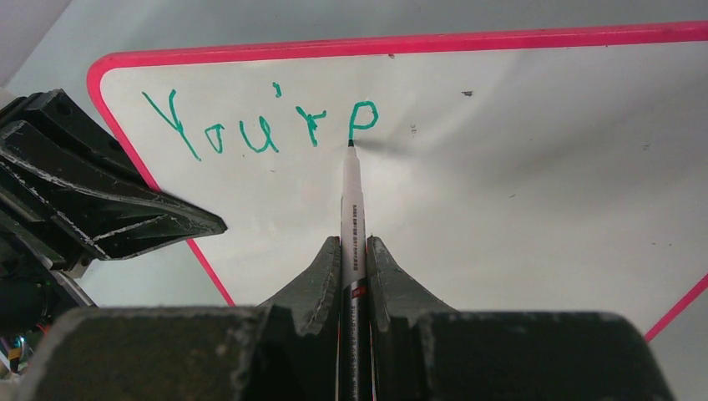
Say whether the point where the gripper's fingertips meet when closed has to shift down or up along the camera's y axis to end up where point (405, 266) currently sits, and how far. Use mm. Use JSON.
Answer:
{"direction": "down", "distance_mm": 28}

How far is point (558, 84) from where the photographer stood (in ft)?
0.487

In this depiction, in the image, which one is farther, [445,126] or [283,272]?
[283,272]

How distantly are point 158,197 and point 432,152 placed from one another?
173 mm

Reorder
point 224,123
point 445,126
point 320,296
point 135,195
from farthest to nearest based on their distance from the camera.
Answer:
point 135,195, point 224,123, point 445,126, point 320,296

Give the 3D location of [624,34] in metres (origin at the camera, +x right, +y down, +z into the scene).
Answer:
(0.101, -0.063, 0.133)

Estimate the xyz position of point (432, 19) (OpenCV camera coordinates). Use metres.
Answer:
(0.081, -0.196, 0.382)

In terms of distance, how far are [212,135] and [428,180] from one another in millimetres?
122

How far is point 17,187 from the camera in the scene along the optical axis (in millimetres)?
196

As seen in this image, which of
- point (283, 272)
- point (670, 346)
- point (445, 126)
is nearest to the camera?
point (445, 126)

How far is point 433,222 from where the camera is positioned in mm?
215

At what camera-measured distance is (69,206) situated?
215 millimetres

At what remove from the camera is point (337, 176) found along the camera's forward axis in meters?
0.206

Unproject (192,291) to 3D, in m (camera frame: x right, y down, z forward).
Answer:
(-0.185, 0.100, 0.401)

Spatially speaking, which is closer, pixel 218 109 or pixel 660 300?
pixel 218 109

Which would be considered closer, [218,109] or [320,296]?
[320,296]

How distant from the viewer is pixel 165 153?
0.209 metres

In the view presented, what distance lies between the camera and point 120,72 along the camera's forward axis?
0.173 metres

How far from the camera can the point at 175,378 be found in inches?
1.18

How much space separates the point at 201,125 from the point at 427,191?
129mm

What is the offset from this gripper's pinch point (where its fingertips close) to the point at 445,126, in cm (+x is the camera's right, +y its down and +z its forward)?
(4.3, -5.3, 2.1)

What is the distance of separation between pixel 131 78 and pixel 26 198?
0.098 m

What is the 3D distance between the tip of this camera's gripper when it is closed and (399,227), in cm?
7.9

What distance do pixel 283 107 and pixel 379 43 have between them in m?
0.059

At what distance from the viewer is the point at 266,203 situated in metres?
0.234

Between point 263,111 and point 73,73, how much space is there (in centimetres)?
43.6

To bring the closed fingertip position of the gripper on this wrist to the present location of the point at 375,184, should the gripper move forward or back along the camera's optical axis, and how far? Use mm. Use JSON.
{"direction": "forward", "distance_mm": 54}
